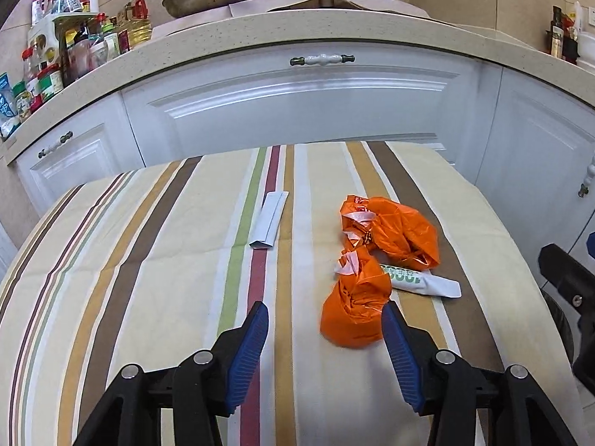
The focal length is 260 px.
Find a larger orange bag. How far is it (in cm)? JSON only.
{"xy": [351, 312], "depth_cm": 14.4}
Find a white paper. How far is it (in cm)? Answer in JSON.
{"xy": [265, 232], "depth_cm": 22.5}
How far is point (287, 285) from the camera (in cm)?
19.1
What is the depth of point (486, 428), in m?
0.105
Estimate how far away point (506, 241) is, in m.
0.215
